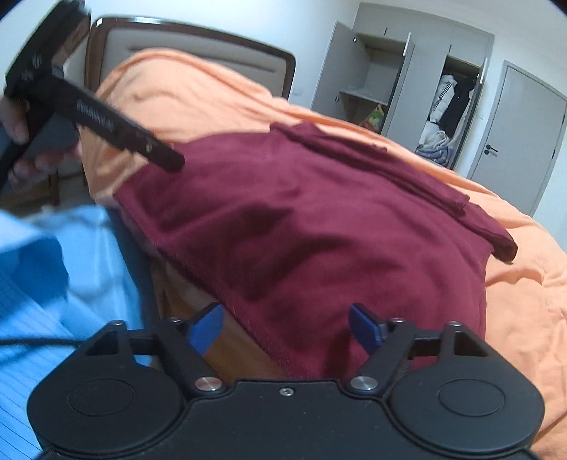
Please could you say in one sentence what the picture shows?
A dark red garment is spread over a bed with peach-coloured bedding, with black gripper parts in the foreground and open cupboards behind.

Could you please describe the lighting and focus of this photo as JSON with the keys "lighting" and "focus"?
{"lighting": "bright and even", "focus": "mostly sharp, with slight softness in places"}

Is it the hem @ [247, 318] or the point at [494, 209] that's farther from the camera?
The point at [494, 209] is deeper.

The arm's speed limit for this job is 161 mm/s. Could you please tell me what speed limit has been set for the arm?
161 mm/s

How far do you reckon the point at [333, 171] is from the hem @ [247, 318]?
8.1 in

Depth to the point at [367, 40], please.
100.0 in.

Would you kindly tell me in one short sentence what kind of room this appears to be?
It appears to be a bedroom.

